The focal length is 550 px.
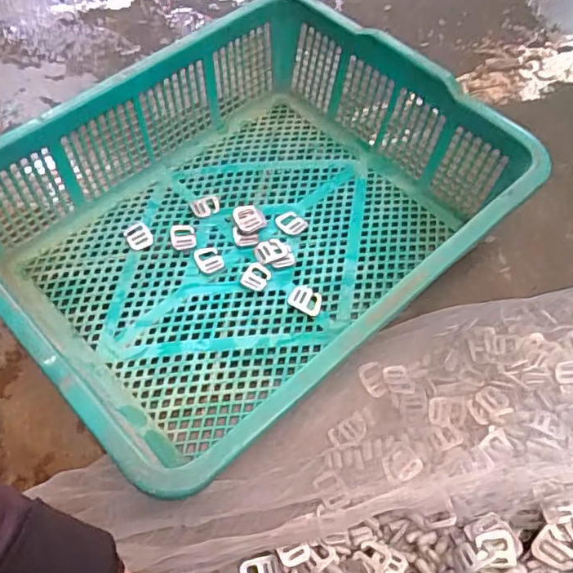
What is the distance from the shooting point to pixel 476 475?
42.7cm

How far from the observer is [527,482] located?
411mm

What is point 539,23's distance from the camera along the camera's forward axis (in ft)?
2.963

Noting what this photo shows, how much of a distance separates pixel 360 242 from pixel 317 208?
0.218 feet

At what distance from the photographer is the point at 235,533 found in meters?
0.406

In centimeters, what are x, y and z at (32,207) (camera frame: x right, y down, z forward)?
(-26.4, -8.1, 56.6)

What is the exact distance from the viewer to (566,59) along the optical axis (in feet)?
2.832

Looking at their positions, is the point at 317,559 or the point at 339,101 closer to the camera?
the point at 317,559

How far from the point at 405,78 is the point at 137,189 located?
321 millimetres

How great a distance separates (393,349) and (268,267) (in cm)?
15.5

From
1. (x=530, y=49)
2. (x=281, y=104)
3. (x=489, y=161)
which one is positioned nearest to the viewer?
(x=489, y=161)

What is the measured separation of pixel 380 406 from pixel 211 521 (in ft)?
0.625

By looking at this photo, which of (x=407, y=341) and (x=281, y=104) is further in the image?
(x=281, y=104)

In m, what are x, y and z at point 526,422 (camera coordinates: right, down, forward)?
(0.200, 0.114, 0.472)

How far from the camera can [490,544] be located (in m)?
0.410

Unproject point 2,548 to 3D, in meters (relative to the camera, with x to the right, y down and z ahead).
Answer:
(-0.153, 0.141, 0.283)

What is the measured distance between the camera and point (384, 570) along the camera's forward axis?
433 millimetres

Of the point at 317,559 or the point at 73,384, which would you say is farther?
the point at 317,559

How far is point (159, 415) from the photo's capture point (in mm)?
503

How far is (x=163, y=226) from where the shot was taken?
612 millimetres

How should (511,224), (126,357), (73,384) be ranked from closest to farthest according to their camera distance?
1. (73,384)
2. (126,357)
3. (511,224)

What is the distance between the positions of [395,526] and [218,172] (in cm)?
43.1

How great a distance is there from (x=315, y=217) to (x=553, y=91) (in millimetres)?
443
